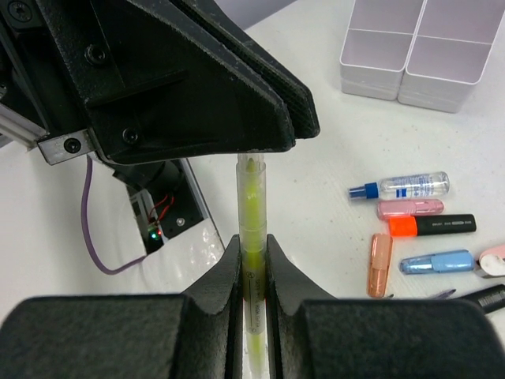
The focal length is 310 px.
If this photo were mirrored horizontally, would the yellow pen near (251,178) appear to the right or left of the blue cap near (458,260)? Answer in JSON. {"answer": "right"}
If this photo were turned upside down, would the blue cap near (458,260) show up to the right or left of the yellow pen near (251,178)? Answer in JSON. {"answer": "left"}
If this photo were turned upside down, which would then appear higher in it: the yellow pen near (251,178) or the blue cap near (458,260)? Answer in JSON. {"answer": "the blue cap"}
